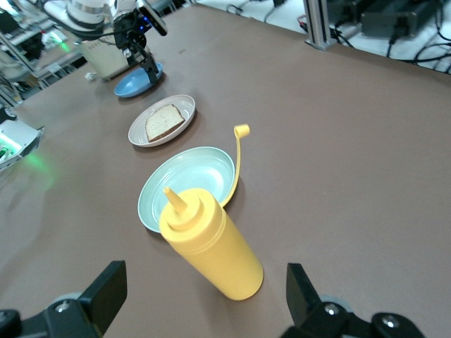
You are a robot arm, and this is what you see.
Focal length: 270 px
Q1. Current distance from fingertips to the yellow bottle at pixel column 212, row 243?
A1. 8.5 centimeters

